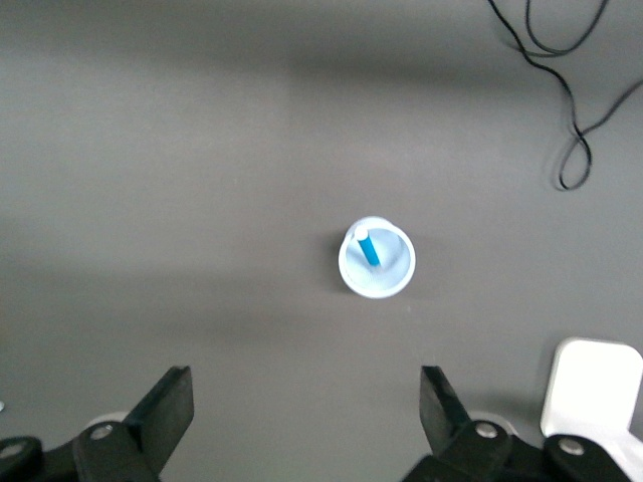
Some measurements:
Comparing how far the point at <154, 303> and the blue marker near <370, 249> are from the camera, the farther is the point at <154, 303>.
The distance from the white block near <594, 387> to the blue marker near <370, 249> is 404 millimetres.
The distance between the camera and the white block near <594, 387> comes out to 562 millimetres.
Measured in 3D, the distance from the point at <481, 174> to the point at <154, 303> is 510 millimetres.
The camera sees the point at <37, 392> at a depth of 612 millimetres.
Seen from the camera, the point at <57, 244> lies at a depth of 571 millimetres.
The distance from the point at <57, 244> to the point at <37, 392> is 246 millimetres.
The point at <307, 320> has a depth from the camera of 577 millimetres.
